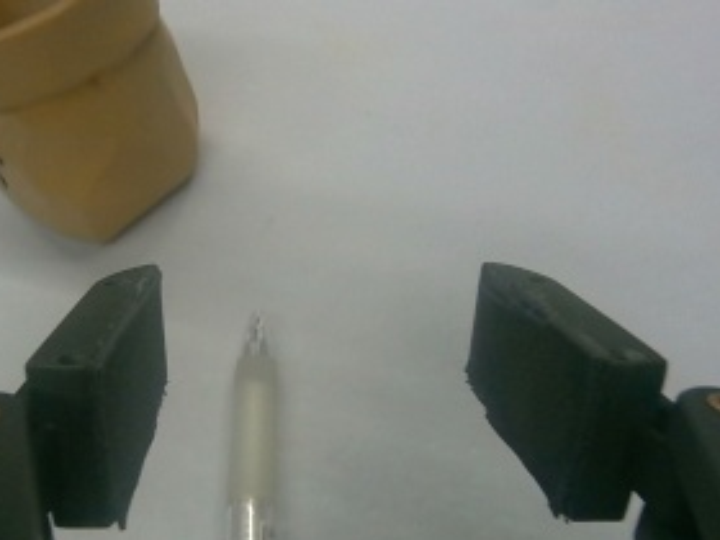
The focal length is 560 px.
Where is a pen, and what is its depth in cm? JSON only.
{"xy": [253, 435], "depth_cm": 15.2}
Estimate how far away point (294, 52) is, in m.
0.237
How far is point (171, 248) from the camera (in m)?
0.189
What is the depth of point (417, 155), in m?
0.199
